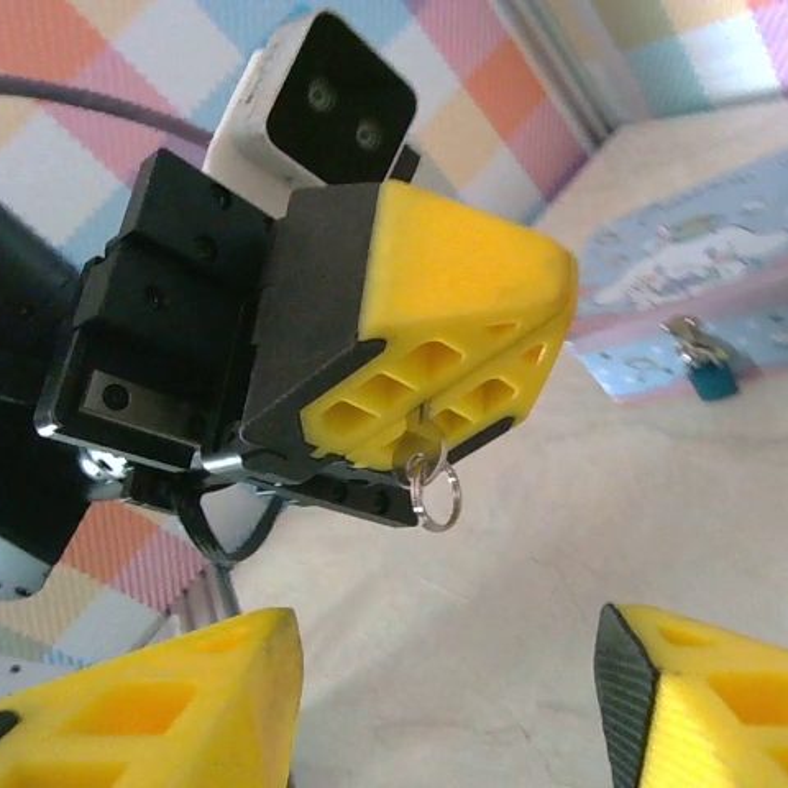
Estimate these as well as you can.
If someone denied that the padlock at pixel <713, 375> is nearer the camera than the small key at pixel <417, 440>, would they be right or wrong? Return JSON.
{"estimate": "right"}

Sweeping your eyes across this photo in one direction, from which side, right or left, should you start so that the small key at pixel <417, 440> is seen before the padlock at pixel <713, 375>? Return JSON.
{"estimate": "left"}

